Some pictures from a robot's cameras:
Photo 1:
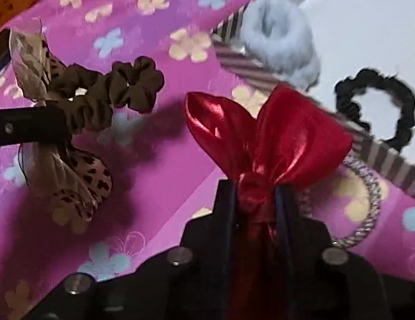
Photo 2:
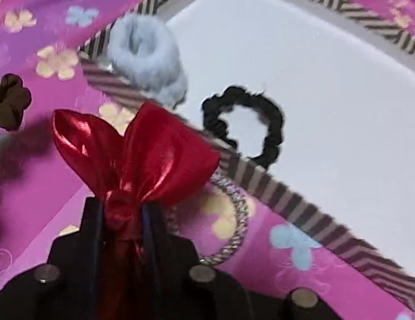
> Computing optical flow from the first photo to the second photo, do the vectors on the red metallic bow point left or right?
Left
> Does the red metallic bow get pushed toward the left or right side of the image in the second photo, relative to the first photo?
Left
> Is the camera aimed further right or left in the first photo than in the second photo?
Left
